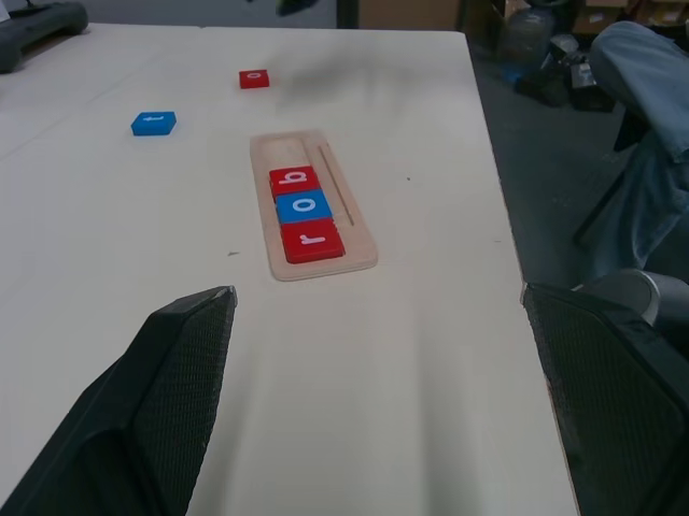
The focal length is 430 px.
Operator: In terms of distance to the camera, which is greater: the surface at (x=197, y=443) or the surface at (x=662, y=51)? Tell me briefly.
Robot: It would be the surface at (x=662, y=51).
Operator: What's the camera depth reading for the surface at (x=619, y=223)? Tell me briefly.
Robot: Roughly 0.937m.
Operator: Estimate depth: the surface at (x=173, y=473). Tell me briefly.
Robot: Depth: 0.067m.
Operator: How big is the depth gap between the surface at (x=483, y=263) and the surface at (x=564, y=430)? Tell me briefly.
Robot: Estimated 0.178m.
Operator: What's the distance to the surface at (x=327, y=165) from the camera position? Tell me briefly.
Robot: Roughly 0.347m from the viewpoint.
Operator: Distance between the surface at (x=483, y=263) and the surface at (x=173, y=473) please
Tell me briefly.
Robot: roughly 0.226m
